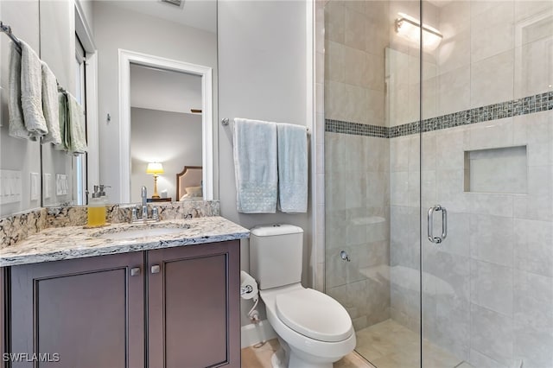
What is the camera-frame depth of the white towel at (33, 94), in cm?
94.0
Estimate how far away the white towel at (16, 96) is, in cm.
91.9
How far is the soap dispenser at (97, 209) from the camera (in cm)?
130.8
